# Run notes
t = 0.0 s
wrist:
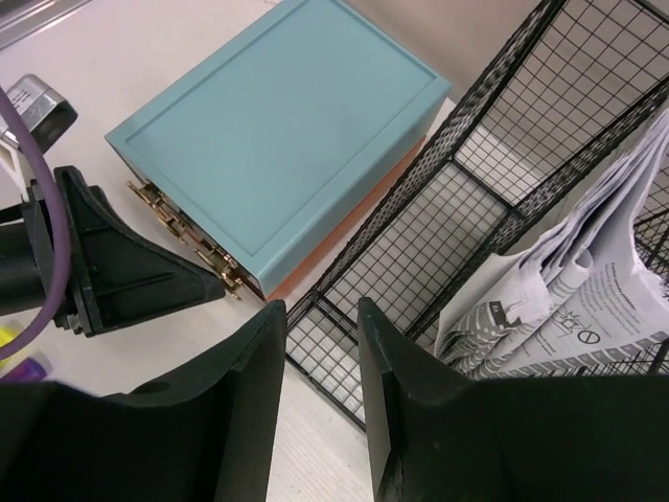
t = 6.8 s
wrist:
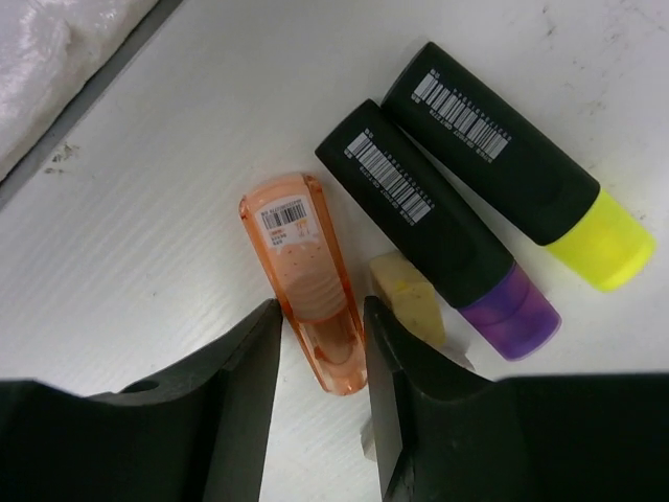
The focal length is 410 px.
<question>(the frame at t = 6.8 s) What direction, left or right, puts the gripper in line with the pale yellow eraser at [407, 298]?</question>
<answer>Right, as far as I can tell.</answer>
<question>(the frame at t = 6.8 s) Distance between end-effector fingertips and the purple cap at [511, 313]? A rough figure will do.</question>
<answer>It measures 7 centimetres.</answer>
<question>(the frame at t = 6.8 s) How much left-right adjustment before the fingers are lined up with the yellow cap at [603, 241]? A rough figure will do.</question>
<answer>Just about 9 centimetres to the right.</answer>
